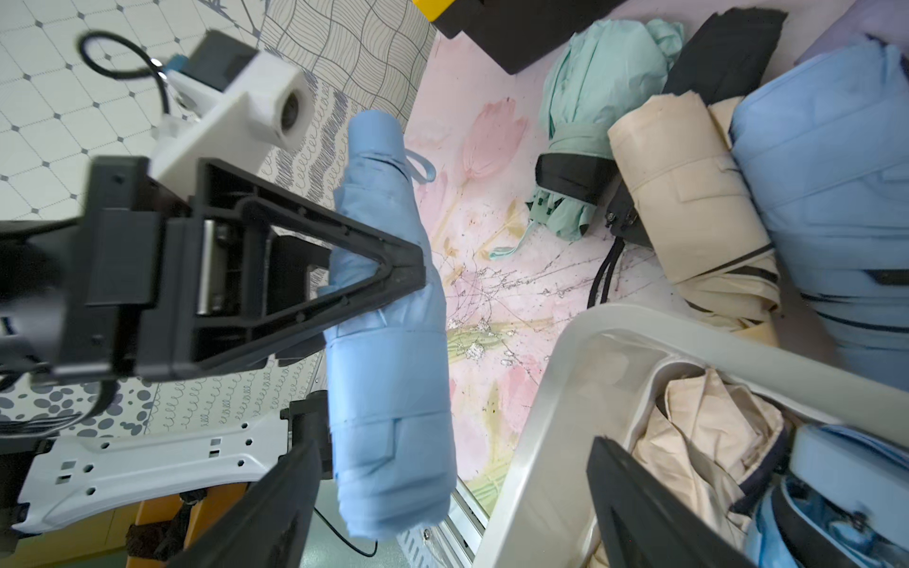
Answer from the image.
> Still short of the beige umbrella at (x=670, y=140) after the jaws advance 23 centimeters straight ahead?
No.
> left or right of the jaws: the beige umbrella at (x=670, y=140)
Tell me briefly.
Should be right.
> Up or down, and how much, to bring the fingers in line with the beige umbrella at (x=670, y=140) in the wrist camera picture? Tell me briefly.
Just 7.2 centimeters up.
